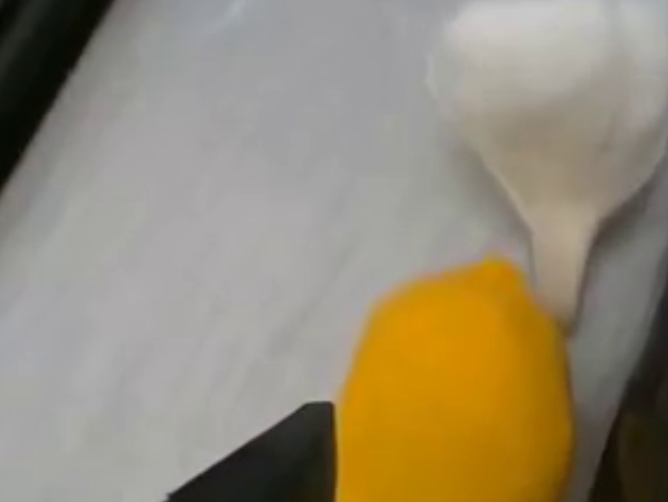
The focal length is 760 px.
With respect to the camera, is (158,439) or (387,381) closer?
(387,381)

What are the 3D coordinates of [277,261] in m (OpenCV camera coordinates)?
(-0.014, 0.003, 0.197)

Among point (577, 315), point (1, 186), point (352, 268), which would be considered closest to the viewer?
point (577, 315)

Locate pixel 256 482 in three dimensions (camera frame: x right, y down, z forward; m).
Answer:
(-0.008, 0.024, 0.077)

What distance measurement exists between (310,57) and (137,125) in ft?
0.17

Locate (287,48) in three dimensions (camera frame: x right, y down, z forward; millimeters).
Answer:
(-12, -54, 213)

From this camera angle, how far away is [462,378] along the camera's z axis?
12.8cm

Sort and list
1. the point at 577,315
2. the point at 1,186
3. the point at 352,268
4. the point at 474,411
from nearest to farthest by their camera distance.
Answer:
1. the point at 474,411
2. the point at 577,315
3. the point at 352,268
4. the point at 1,186

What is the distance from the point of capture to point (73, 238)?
0.713 feet

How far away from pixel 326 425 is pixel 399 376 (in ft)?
0.12

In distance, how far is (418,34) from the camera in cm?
20.2

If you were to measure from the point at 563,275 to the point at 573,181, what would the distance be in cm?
2.1

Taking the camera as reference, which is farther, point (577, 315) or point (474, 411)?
point (577, 315)

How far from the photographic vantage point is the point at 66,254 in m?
0.22

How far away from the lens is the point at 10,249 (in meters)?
0.22

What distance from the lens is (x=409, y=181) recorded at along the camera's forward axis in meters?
0.19

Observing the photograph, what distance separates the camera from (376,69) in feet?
0.67

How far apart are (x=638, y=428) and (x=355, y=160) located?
0.384 ft

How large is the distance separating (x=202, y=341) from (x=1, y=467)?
0.211 feet

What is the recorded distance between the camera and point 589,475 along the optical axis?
0.530ft

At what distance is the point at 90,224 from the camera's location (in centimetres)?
21.7

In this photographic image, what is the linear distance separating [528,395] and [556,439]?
1.1 cm

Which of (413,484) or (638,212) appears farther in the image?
(638,212)
